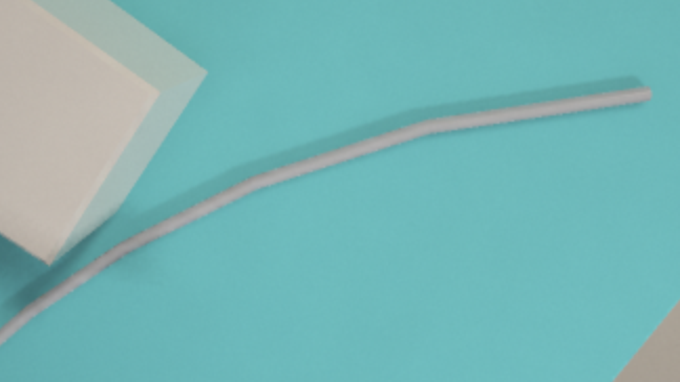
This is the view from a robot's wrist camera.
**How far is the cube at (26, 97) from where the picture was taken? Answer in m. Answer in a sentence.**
That's 0.162 m.

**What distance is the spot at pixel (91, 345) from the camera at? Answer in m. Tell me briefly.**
Roughly 0.229 m from the viewpoint.

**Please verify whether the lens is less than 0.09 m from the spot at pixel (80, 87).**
No

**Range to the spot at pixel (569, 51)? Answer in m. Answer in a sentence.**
It's about 0.201 m away.

